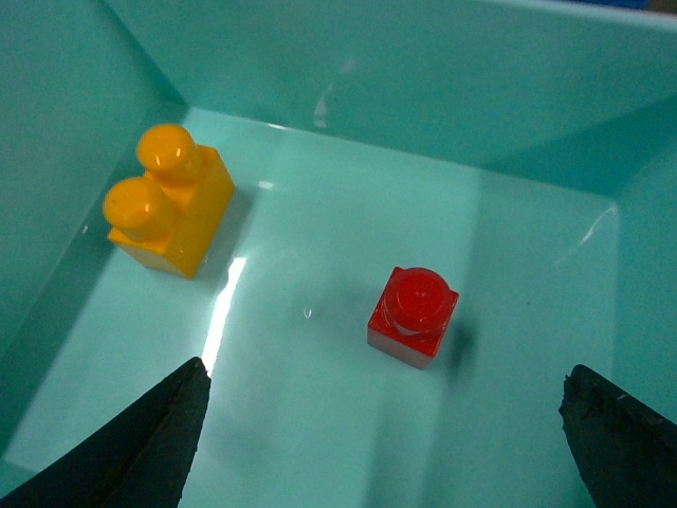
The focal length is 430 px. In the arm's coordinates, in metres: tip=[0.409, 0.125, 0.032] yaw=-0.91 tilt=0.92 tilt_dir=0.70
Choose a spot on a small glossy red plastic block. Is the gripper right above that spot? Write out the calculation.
Small glossy red plastic block: at (414, 315)
Going straight down, the gripper lands at: (376, 400)
Offset right in the image ≈ 0.014 m
Offset up in the image ≈ 0.026 m
Image right, in the arm's axes = (cos(yaw), sin(yaw)) = (cos(-0.91), sin(-0.91)) = (0.614, -0.790)
Image up, in the arm's axes = (-sin(yaw), cos(yaw)) = (0.790, 0.614)
Move = offset right * image right + offset up * image up = 0.014 * (0.614, -0.790) + 0.026 * (0.790, 0.614) = (0.029, 0.005) m
Target = tip + move = (0.409, 0.125) + (0.029, 0.005) = (0.438, 0.130) m
Length of the move = sqrt(0.029^2 + 0.005^2) = 0.029 m
Lined up (within 0.02 m)? 0.029 >= 0.02, so no
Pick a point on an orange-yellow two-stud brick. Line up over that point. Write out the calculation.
Orange-yellow two-stud brick: at (169, 211)
Going straight down, the gripper lands at: (376, 400)
Offset right in the image ≈ -0.095 m
Offset up in the image ≈ 0.079 m
Image right, in the arm's axes = (cos(yaw), sin(yaw)) = (cos(-0.91), sin(-0.91)) = (0.614, -0.790)
Image up, in the arm's axes = (-sin(yaw), cos(yaw)) = (0.790, 0.614)
Move = offset right * image right + offset up * image up = -0.095 * (0.614, -0.790) + 0.079 * (0.790, 0.614) = (0.004, 0.124) m
Target = tip + move = (0.409, 0.125) + (0.004, 0.124) = (0.413, 0.249) m
Length of the move = sqrt(0.004^2 + 0.124^2) = 0.124 m
Lined up already (within 0.02 m)? 0.124 >= 0.02, so no
